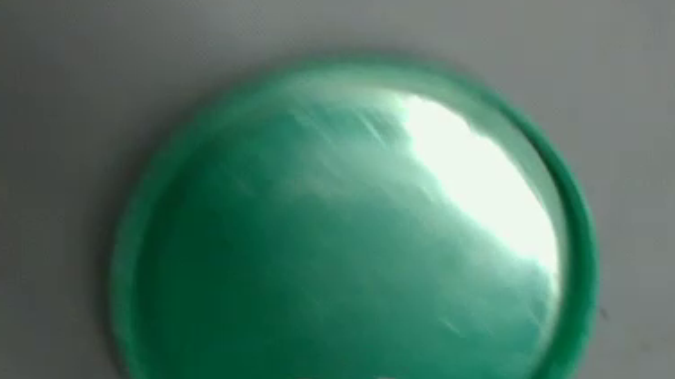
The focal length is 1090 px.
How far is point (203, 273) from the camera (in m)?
0.196
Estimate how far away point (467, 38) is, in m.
0.189
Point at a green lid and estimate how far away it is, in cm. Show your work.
Location: (356, 223)
Edge pixels: (112, 273), (595, 256)
Size in the image = √((595 - 112)² + (273 - 256)²) = 483 px
Physical size ≈ 8.7 cm
Distance = focal length × physical size / size in the image = 1090 × 8.7 / 483 = 19.6 cm
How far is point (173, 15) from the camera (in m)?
0.187
